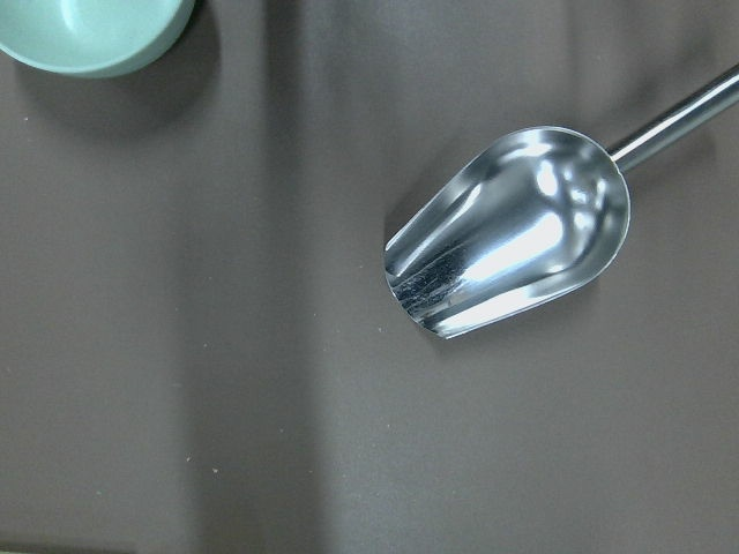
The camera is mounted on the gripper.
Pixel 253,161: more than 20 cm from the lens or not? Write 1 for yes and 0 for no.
1
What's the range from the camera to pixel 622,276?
34.6 cm
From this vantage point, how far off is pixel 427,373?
34.9 cm
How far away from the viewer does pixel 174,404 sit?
35.1 cm
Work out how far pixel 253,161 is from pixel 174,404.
16.8 cm
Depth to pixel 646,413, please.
34.8 cm
